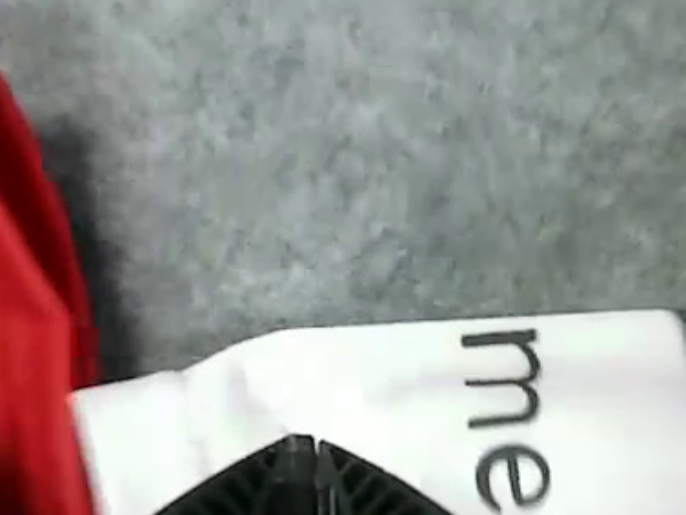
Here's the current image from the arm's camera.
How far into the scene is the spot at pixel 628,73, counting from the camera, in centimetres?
about 13.6 cm
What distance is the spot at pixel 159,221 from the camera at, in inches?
about 5.6 in
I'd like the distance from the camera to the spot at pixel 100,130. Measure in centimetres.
about 14.1 cm
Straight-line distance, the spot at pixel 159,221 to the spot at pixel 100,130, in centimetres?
about 1.8 cm
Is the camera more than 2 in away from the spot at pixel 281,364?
yes
